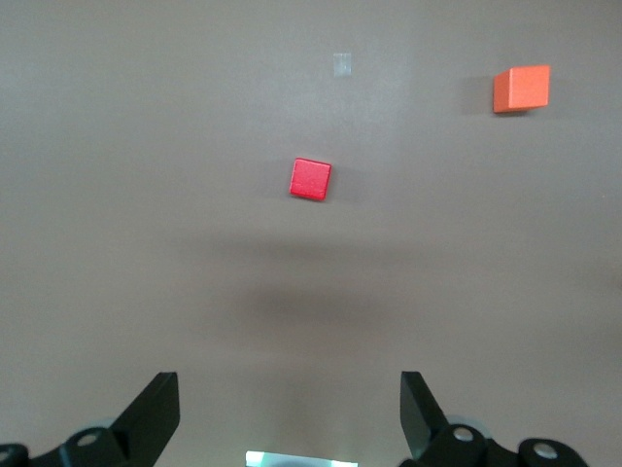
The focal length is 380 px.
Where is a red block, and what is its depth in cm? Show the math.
Position in the image: (312, 174)
Endpoints: (306, 198), (313, 161)
Size in the image = √((313 - 306)² + (198 - 161)²) = 38 px
Physical size ≈ 5.0 cm
Depth = focal length × physical size / size in the image = 380 × 5.0 / 38 = 50.0 cm
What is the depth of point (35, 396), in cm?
64.3
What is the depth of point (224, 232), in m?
0.571
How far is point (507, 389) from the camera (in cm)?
60.8
